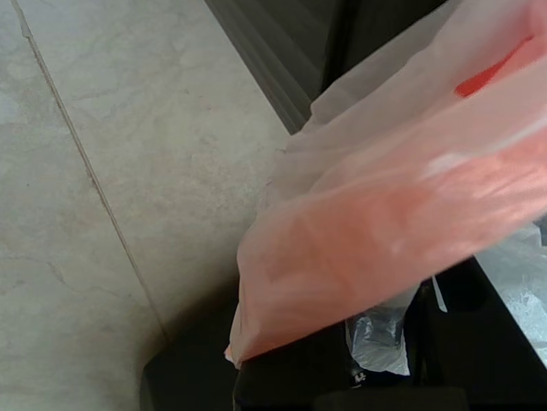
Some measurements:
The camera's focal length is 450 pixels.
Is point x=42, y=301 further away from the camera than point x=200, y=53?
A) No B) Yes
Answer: B)
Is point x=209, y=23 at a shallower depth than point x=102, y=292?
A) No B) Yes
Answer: B)
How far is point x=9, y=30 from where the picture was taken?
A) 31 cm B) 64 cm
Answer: A)
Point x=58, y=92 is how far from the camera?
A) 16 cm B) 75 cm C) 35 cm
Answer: C)
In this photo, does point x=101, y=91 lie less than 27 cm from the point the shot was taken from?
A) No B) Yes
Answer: A)
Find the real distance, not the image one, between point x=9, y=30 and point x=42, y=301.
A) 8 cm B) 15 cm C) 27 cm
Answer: C)
